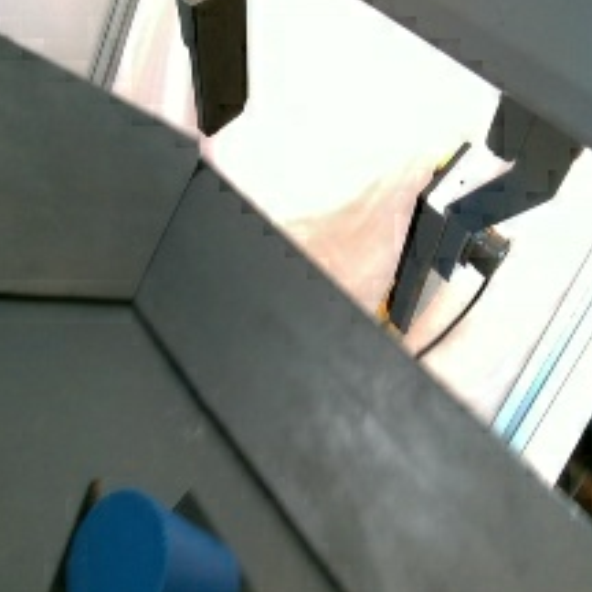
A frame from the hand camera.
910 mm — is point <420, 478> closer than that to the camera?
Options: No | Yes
Yes
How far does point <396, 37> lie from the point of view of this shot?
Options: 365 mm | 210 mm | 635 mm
635 mm
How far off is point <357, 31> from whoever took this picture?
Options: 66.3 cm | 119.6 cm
66.3 cm
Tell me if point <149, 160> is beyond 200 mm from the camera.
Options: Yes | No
Yes
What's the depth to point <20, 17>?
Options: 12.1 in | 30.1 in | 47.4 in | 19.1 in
30.1 in
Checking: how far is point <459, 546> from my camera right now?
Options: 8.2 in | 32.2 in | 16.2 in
16.2 in
